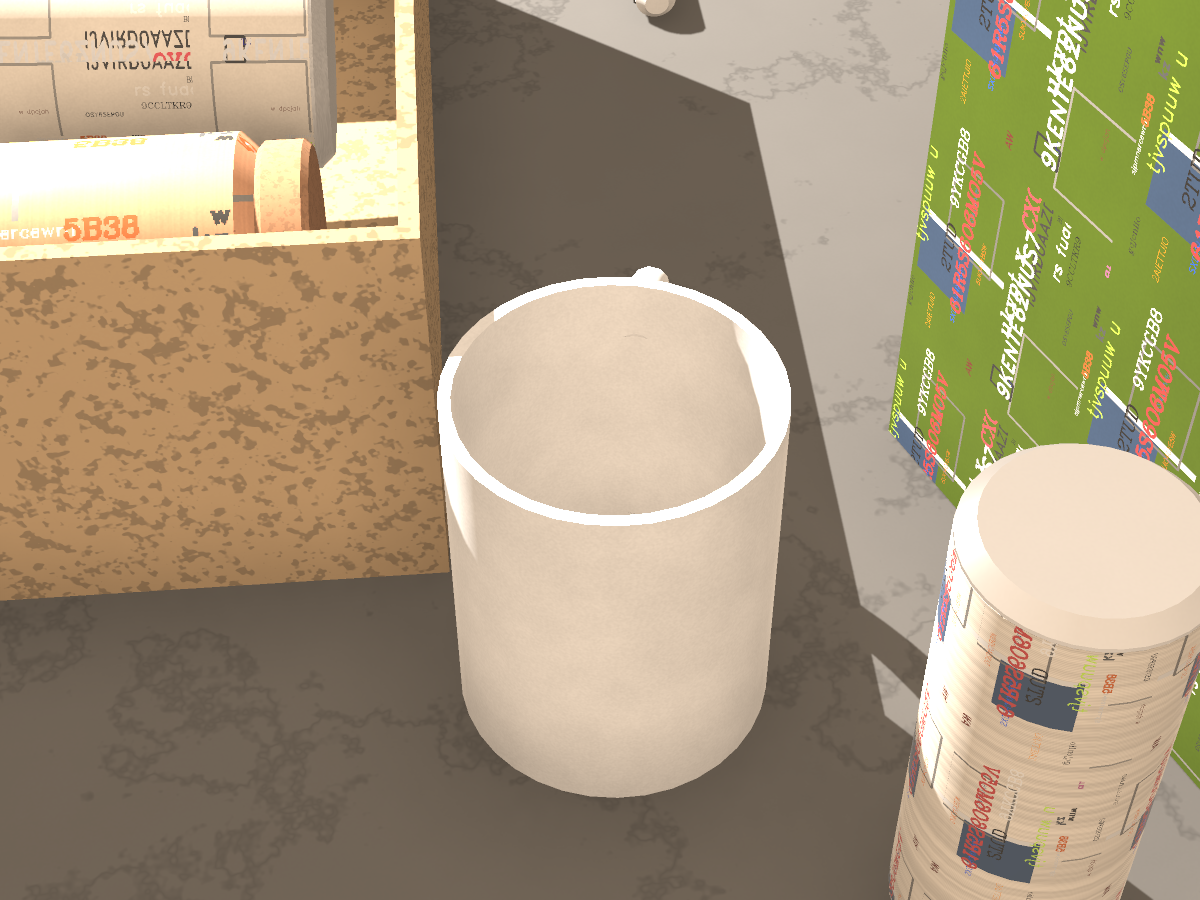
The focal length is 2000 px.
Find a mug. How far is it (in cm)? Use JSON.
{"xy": [611, 600], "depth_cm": 44.6}
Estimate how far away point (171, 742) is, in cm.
51.3
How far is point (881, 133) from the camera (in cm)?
69.0
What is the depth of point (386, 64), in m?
0.714
